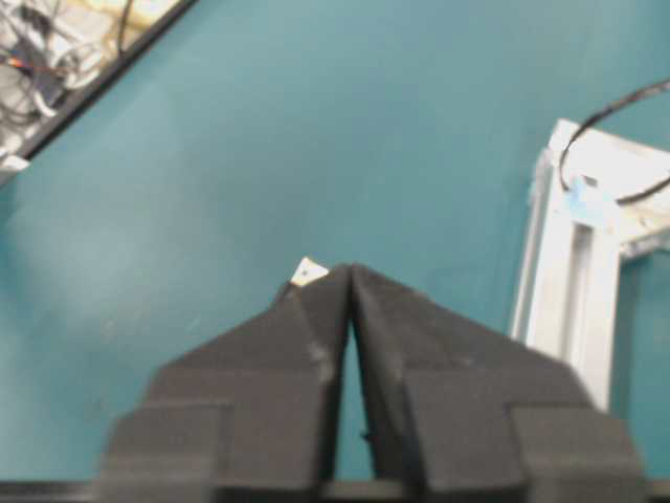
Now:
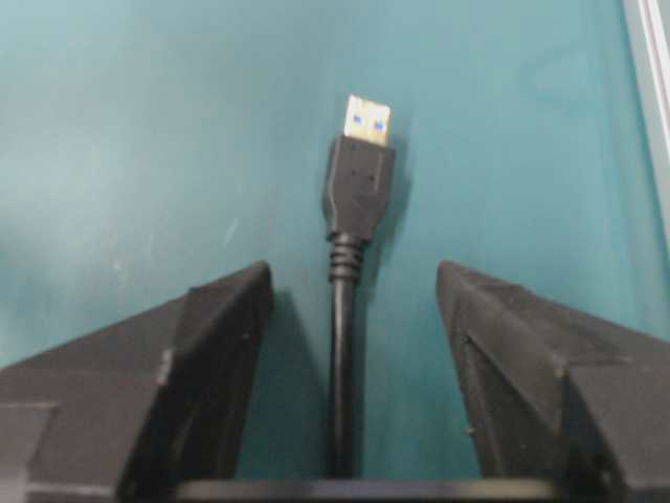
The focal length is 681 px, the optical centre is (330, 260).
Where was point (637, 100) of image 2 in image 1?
hidden
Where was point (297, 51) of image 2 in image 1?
[260, 247]
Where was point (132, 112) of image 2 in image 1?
[138, 256]
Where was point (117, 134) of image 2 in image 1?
[123, 268]
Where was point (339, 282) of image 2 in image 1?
hidden
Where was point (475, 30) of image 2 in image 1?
[381, 266]
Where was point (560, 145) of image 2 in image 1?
hidden
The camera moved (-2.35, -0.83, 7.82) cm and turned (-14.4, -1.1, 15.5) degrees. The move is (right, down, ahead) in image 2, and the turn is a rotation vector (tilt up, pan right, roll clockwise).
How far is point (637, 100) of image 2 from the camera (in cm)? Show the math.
Match in image 1: hidden, so can't triangulate
Estimated depth ≈ 17.6 cm
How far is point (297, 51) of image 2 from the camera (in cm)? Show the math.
Match in image 1: (260, 247)
Lens distortion: small
Without the rotation = (260, 247) rotated by (14.4, 1.1, -15.5) degrees = (246, 92)
Disparity in x = 246 − 297 = -51 px
Pixels from centre = 246 − 330 = -84 px
Depth = (focal length × move right − pixels from centre × move ahead) ÷ disparity = (681 × (-2.35) − (-84) × 7.82) ÷ (-51) = (-1600.35 − (-656.88)) ÷ (-51) = -943.47 ÷ (-51) = 18.5 cm
